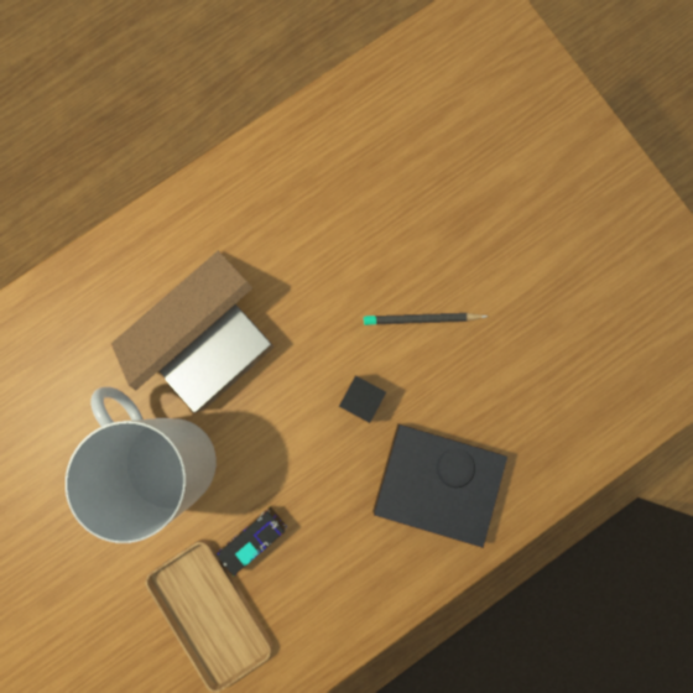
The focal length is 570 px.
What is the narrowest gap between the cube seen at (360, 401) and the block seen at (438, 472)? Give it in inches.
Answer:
1 in
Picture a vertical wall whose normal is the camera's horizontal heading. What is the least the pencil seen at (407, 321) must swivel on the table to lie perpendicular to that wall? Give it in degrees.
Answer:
83 degrees
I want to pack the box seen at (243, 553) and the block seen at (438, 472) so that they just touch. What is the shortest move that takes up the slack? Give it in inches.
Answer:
3 in
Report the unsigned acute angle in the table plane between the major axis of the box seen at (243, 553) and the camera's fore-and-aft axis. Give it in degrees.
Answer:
45 degrees
